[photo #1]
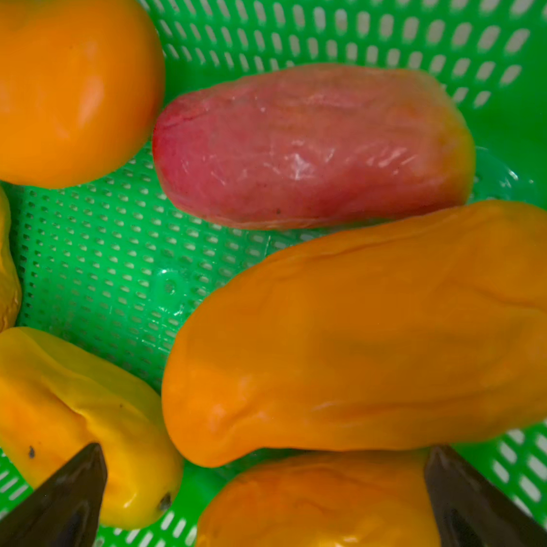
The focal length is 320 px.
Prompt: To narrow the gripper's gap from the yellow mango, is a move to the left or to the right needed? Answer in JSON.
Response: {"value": "left"}

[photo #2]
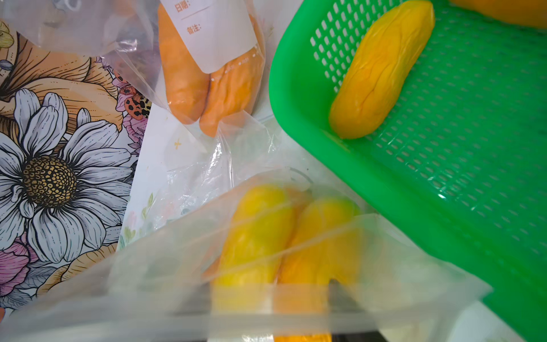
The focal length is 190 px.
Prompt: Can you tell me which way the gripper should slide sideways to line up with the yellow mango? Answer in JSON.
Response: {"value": "right"}

